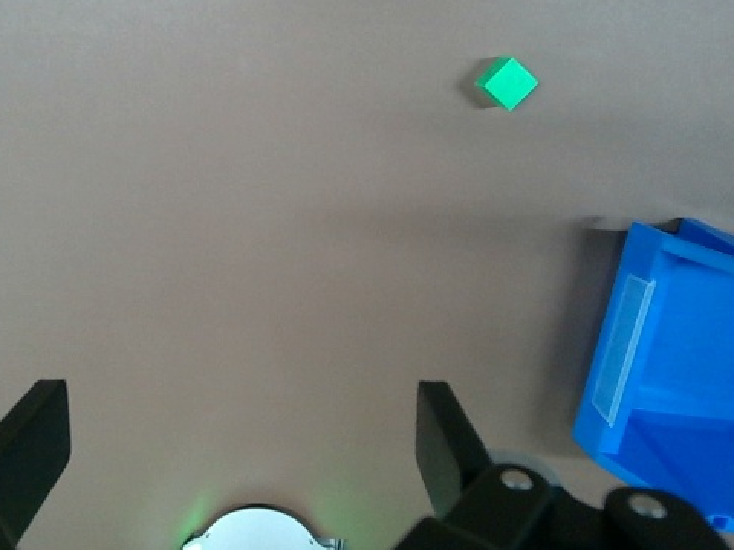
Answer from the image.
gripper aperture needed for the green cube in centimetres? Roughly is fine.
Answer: Somewhere near 4 cm.
